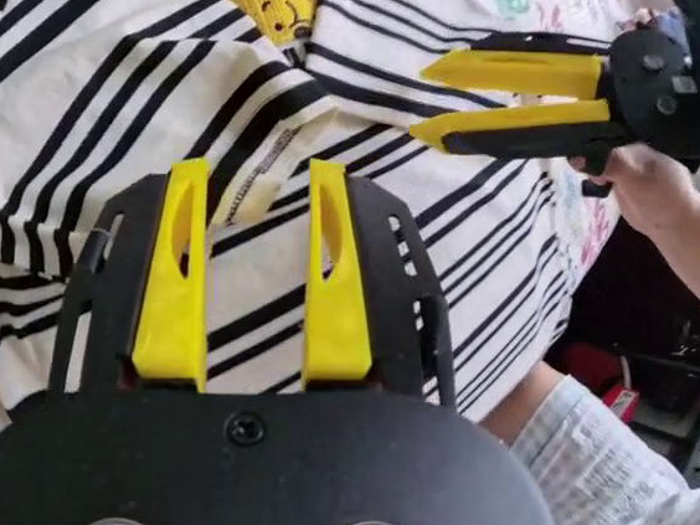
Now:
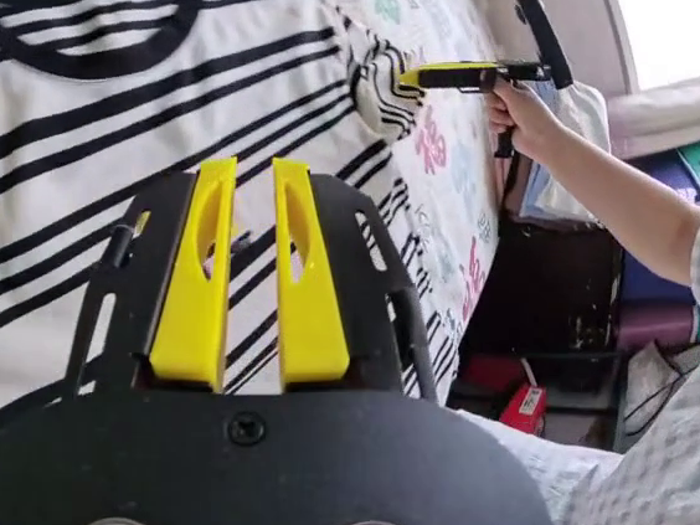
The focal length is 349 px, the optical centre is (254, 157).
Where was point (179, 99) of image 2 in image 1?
out of view
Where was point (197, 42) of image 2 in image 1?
out of view
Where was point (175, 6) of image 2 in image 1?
out of view
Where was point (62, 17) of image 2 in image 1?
out of view
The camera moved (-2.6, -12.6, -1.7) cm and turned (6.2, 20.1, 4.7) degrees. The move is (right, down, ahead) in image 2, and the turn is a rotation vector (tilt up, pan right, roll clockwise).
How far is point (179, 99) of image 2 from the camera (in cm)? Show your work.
In image 1: out of view, so can't triangulate
Depth: about 25.4 cm
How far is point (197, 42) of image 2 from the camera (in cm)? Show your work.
In image 1: out of view, so can't triangulate
Depth: about 27.5 cm
